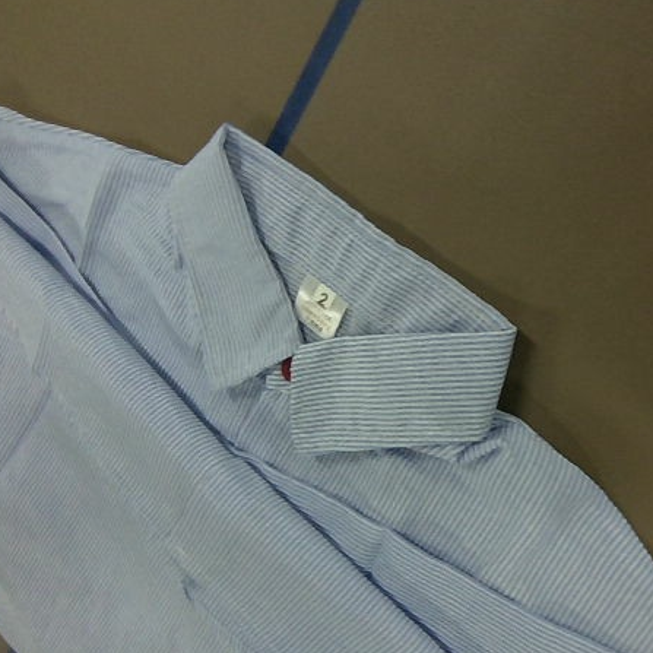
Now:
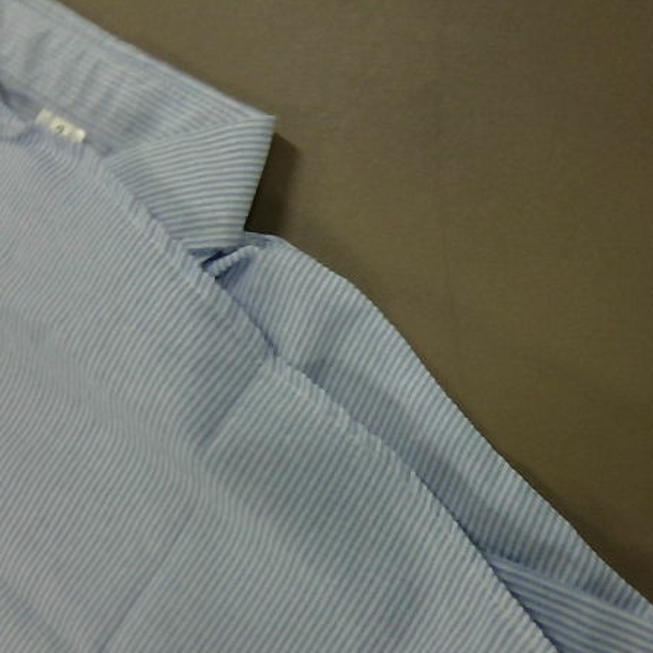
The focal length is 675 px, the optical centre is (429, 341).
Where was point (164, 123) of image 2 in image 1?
[415, 308]
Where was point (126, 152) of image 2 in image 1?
[386, 336]
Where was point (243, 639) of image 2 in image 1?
out of view
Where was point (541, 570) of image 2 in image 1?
out of view
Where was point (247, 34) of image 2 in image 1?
[487, 232]
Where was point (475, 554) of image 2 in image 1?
out of view
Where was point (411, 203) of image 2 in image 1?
[638, 414]
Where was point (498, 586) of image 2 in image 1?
out of view
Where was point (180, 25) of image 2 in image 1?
[423, 214]
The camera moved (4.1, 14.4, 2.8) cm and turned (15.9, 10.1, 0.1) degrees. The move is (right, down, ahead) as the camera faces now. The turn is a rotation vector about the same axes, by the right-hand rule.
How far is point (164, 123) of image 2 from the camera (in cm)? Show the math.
Same point in image 1: (415, 308)
Lens distortion: small
With the camera's turn undone = (415, 308) rotated by (-15.9, -10.1, -0.1) degrees = (292, 500)
Shift in y = 500 − 123 = 377 px
Pixels from centre = 500 − 341 = 159 px
Depth = (focal length × move down − pixels from centre × move ahead) / shift = (675 × 14.4 − 159 × 2.8) / 377 = (9720 − 445.2) / 377 = 9274.8 / 377 = 24.6 cm
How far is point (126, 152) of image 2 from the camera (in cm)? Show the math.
Same point in image 1: (386, 336)
Lens distortion: small
With the camera's turn undone = (386, 336) rotated by (-15.9, -10.1, -0.1) degrees = (259, 531)
Shift in y = 531 − 152 = 379 px
Pixels from centre = 531 − 341 = 190 px
Depth = (focal length × move down − pixels from centre × move ahead) / shift = (675 × 14.4 − 190 × 2.8) / 379 = (9720 − 532) / 379 = 9188 / 379 = 24.2 cm
